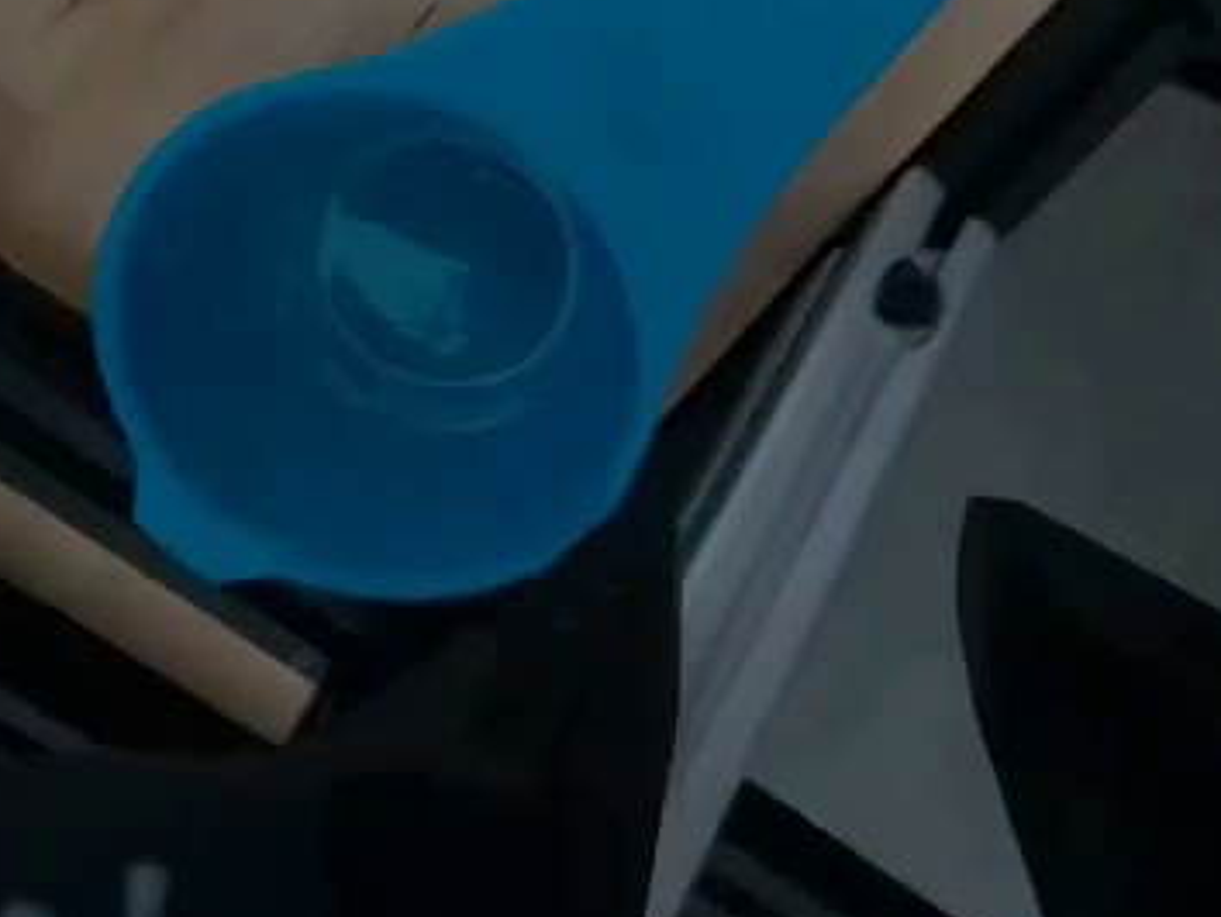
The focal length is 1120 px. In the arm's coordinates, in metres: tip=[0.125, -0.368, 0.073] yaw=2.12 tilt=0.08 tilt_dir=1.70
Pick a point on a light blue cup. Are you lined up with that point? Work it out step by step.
Light blue cup: pixel (422, 243)
Going straight down, the gripper lands at: (752, 295)
Gap right in the picture ≈ -0.052 m
Gap up in the picture ≈ 0.011 m
Picture right, in the arm's axes = (cos(yaw), sin(yaw)) = (cos(2.12), sin(2.12)) = (-0.522, 0.853)
Picture up, in the arm's axes = (-sin(yaw), cos(yaw)) = (-0.853, -0.522)
Move = gap right · picture right + gap up · picture up = -0.052 · (-0.522, 0.853) + 0.011 · (-0.853, -0.522) = (0.018, -0.050) m
Target = tip + move = (0.125, -0.368) + (0.018, -0.050) = (0.143, -0.418) m
Distance to move = √(0.018² + (-0.050)²) = 0.053 m
Lined up (within 0.02 m)? 0.053 ≥ 0.02, so no
